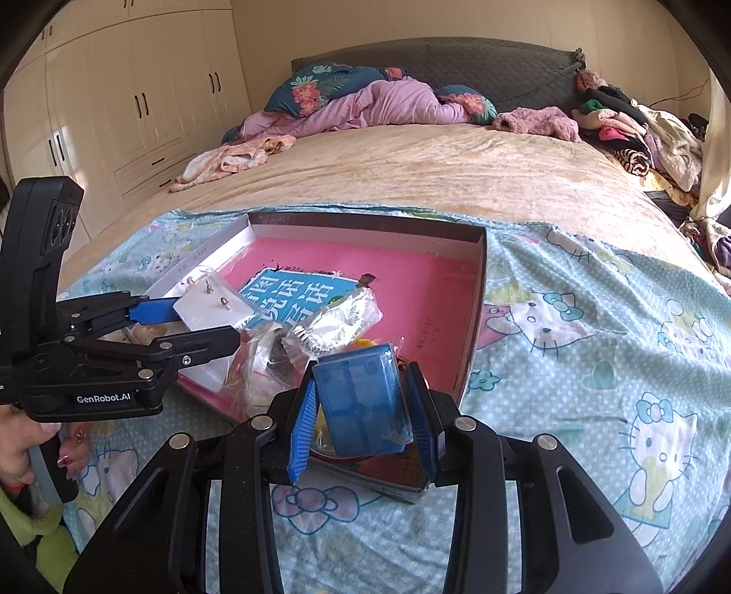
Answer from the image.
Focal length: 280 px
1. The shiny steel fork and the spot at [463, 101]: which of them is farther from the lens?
not found
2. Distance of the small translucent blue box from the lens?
10.6cm
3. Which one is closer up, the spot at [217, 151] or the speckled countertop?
no speckled countertop visible
